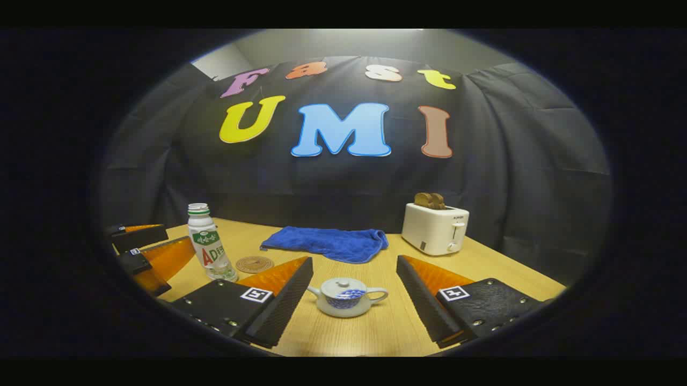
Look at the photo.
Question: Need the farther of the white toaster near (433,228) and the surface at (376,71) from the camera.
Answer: the surface at (376,71)

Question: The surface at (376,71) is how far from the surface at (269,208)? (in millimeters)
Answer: 792 mm

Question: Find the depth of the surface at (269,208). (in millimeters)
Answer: 689 mm

